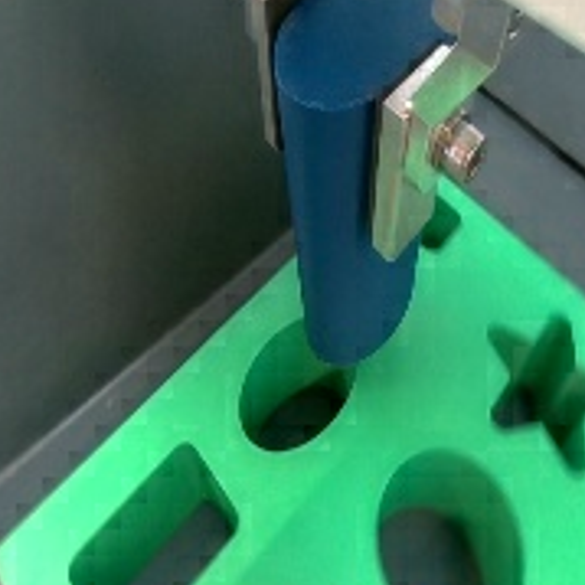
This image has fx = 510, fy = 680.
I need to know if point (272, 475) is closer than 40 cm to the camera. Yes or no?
Yes.
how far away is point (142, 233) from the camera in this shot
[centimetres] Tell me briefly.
Maybe 25.3 cm.
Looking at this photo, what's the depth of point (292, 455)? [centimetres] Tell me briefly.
About 19.8 cm.
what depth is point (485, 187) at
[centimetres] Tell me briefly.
Approximately 32.8 cm.
